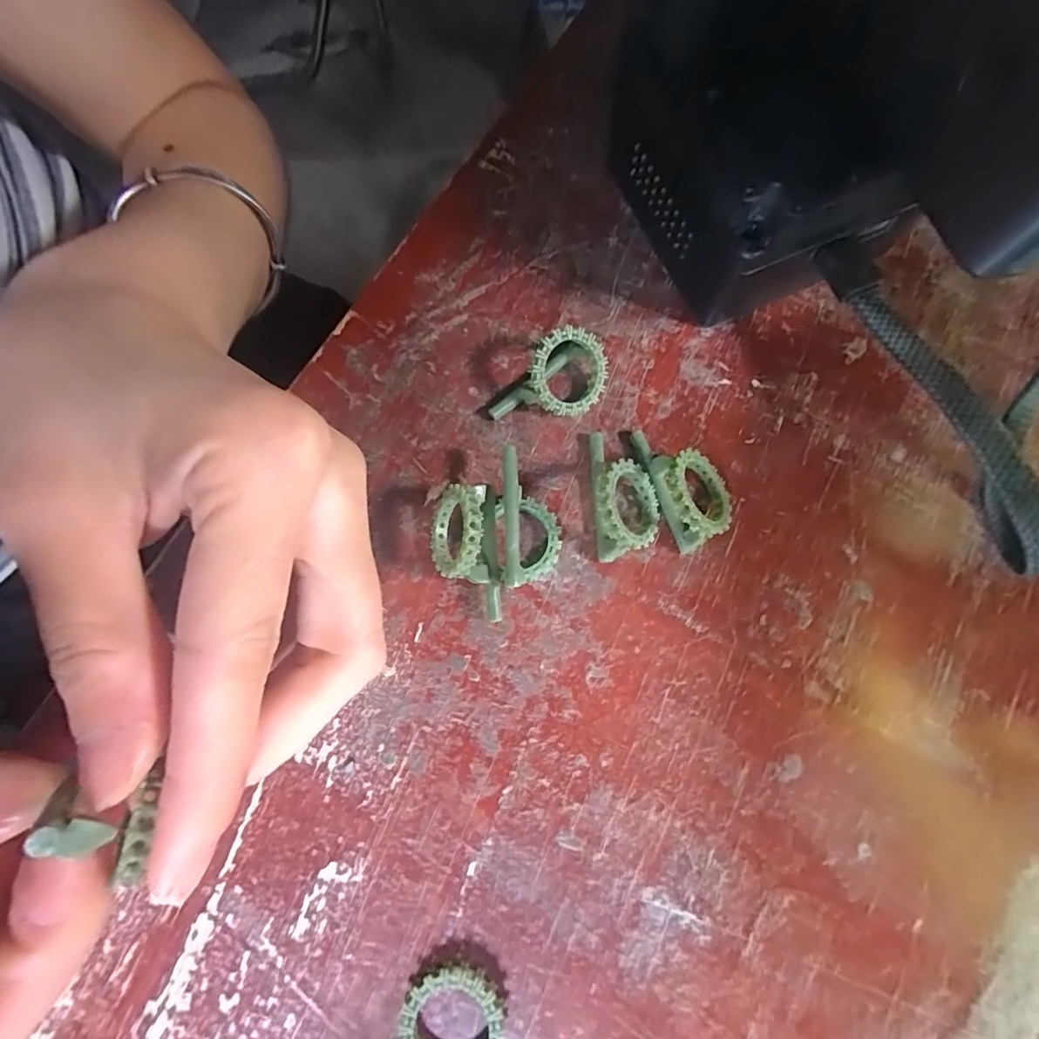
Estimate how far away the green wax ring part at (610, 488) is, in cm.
14.9
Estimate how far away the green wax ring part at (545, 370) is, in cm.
15.8
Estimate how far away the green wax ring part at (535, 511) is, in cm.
15.1
